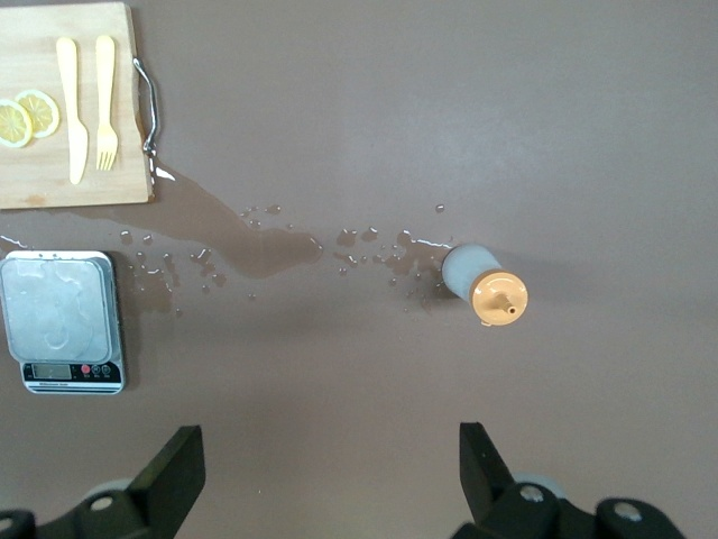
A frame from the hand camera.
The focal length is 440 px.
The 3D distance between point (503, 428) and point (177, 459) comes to 0.573 meters.
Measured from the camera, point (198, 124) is 0.557 meters away.
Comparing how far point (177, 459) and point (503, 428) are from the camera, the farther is point (503, 428).
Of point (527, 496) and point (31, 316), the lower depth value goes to point (527, 496).
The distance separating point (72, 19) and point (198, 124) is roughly 0.185 meters.
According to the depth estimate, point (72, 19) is 0.523 meters from the camera.
